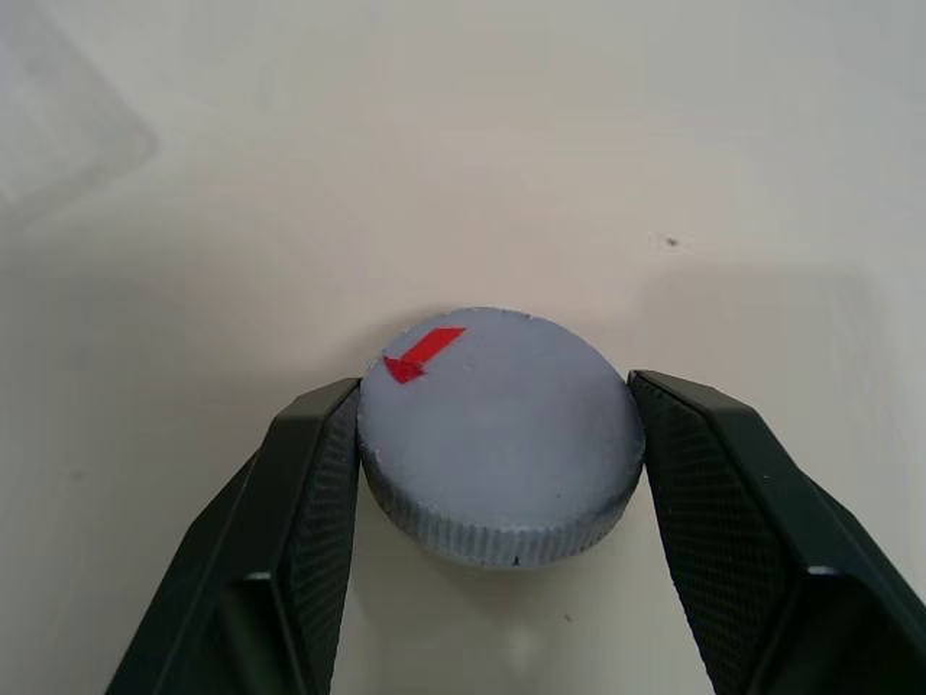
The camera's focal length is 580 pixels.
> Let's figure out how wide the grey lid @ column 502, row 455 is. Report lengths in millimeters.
45 mm
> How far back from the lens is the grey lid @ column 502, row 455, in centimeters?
8.6 cm
